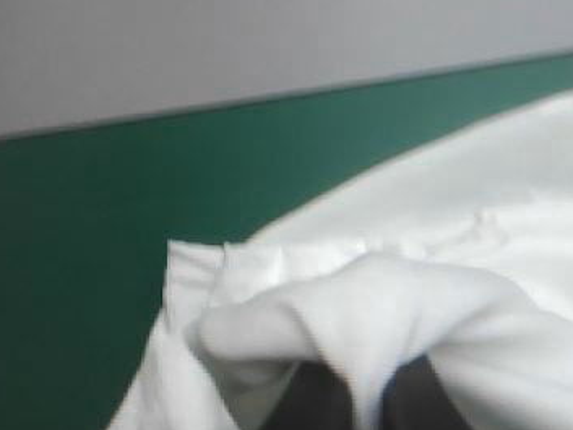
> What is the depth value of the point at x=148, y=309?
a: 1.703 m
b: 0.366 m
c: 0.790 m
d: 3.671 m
b: 0.366 m
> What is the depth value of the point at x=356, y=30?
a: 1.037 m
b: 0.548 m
a: 1.037 m
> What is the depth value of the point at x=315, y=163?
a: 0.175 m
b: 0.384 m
b: 0.384 m
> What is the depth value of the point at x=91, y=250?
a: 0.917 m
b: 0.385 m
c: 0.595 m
b: 0.385 m
